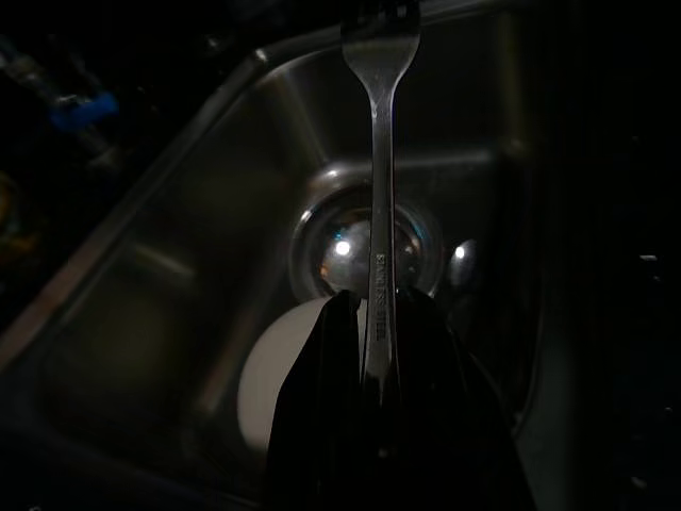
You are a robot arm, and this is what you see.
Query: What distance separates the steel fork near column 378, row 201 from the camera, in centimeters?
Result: 11.7 cm.
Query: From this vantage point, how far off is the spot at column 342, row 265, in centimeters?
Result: 45.7 cm.
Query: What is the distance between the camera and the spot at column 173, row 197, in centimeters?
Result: 42.4 cm.
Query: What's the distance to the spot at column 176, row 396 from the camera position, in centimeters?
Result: 40.7 cm.
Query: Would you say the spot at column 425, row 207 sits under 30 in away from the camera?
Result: Yes.
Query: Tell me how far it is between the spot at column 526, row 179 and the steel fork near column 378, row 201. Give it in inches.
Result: 14.9 in.
